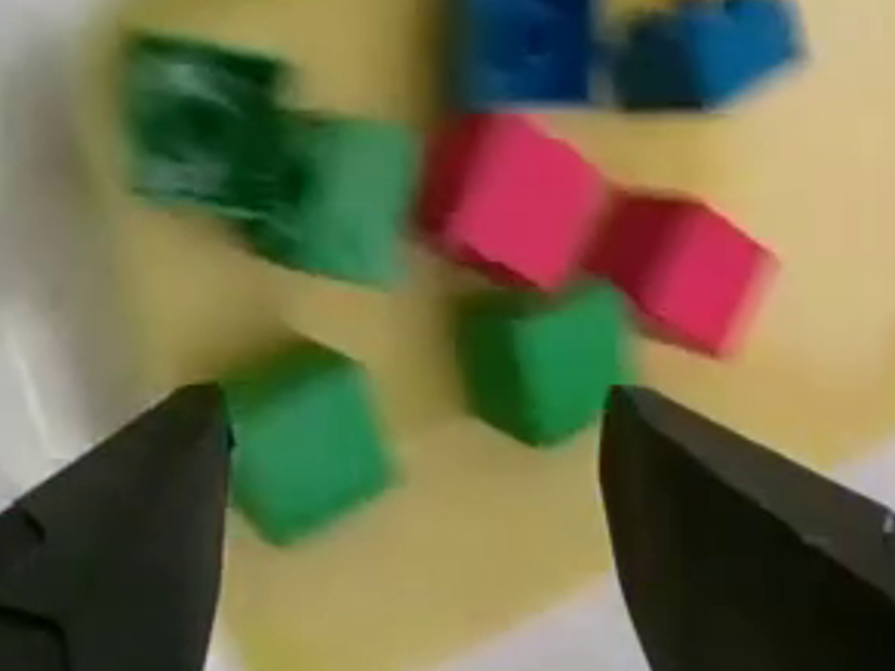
(1) If the blue block near x=524, y=1 were slid to the red cube near x=512, y=195, which way would it move in the image, down or up?
Solution: Down.
(2) Imagine sliding the red cube near x=512, y=195 to where the green block near x=545, y=346 is: how far left/right, up/down and forward/back does it go, by the camera's axes? Give it in m.
Solution: 0.009 m right, 0.034 m down and 0.006 m forward.
(3) Does the red cube near x=512, y=195 have a width above 0.02 m?
Solution: Yes.
(4) Does the green block near x=545, y=346 span more than 0.02 m in width?
Solution: Yes.
